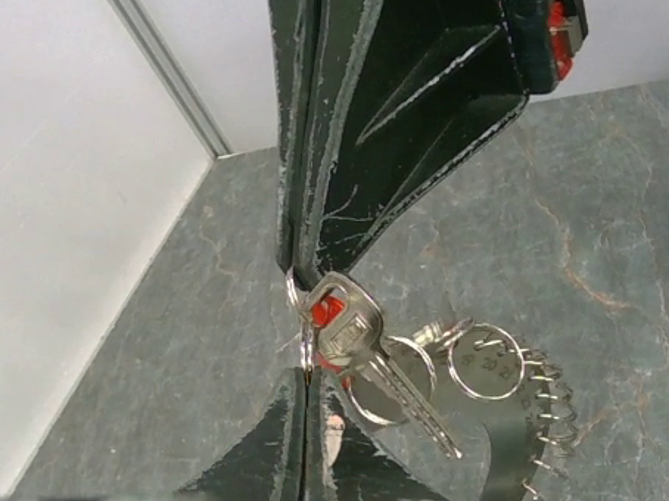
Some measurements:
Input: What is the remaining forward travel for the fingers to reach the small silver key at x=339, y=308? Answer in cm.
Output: 2.2 cm
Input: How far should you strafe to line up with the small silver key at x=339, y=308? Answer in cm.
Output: Right 0.8 cm
